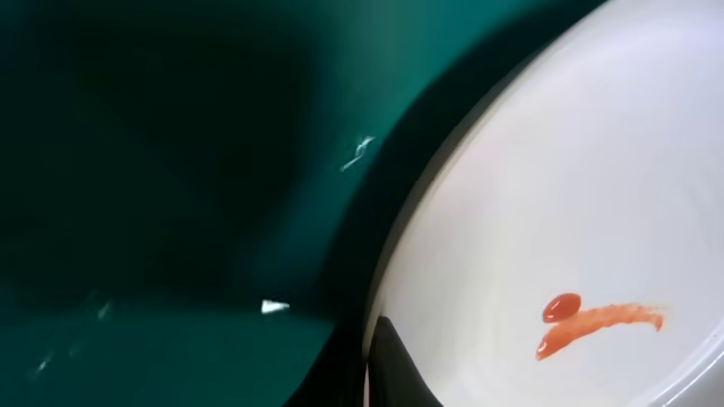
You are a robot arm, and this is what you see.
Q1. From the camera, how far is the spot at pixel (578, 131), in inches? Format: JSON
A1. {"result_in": 4.2}

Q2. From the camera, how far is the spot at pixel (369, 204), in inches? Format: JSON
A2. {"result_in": 3.9}

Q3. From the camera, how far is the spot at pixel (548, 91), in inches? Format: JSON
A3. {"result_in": 3.9}

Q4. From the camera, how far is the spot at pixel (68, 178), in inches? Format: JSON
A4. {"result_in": 2.9}

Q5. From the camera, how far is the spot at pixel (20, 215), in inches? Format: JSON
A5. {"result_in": 3.0}

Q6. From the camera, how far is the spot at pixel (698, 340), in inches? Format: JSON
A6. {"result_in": 6.3}

